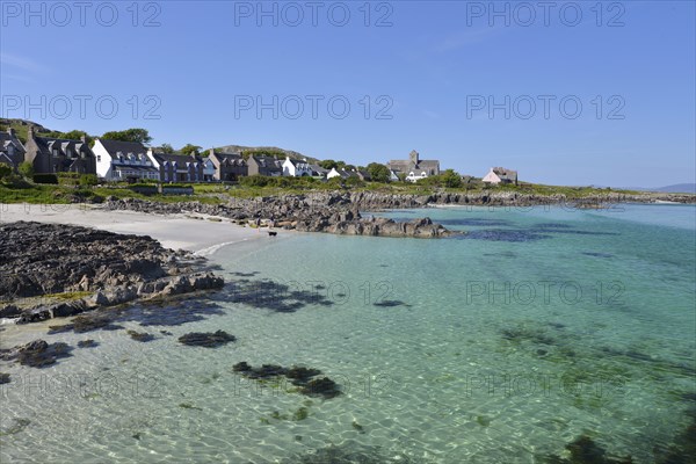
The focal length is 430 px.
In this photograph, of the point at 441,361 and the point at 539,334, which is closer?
the point at 441,361

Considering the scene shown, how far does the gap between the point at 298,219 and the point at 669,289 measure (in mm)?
37846

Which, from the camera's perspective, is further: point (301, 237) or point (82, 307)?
point (301, 237)

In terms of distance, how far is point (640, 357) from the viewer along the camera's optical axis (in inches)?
589

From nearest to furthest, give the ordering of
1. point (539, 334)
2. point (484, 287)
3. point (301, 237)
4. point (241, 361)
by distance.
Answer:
1. point (241, 361)
2. point (539, 334)
3. point (484, 287)
4. point (301, 237)

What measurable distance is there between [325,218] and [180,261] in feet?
92.7

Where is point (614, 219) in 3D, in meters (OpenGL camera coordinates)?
(48.15, 2.20, -78.25)

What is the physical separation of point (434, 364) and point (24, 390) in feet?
37.1

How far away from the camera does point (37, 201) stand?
5234 centimetres

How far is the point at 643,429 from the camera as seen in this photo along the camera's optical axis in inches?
413

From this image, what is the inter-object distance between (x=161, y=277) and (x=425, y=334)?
14007mm

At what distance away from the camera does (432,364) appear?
45.3 ft

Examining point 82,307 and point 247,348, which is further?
point 82,307

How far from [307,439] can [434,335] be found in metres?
7.98

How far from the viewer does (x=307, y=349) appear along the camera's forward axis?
14.7 metres

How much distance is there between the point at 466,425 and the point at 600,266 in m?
28.0

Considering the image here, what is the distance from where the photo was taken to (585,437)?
1002cm

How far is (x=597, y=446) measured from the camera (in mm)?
9711

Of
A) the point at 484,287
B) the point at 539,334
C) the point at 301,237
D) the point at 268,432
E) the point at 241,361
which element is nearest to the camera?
the point at 268,432

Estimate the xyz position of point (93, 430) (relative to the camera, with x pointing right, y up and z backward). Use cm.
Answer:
(-559, -437, -950)

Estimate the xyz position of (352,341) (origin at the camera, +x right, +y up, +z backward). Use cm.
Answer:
(15, -395, -1558)

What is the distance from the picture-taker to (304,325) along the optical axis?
17.2 metres

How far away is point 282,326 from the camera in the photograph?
55.5 feet
